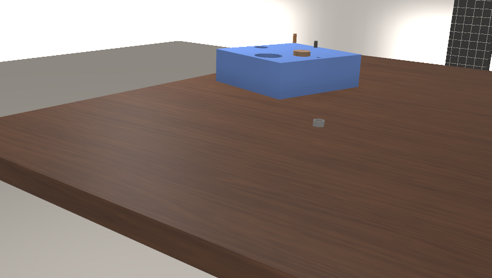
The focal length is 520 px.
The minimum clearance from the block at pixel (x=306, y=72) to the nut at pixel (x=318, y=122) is 157mm.
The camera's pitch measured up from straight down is 72 deg.
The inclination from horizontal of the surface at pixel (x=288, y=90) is 90 deg.
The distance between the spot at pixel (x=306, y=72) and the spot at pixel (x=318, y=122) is 210mm.
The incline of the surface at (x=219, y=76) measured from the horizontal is 90 deg.
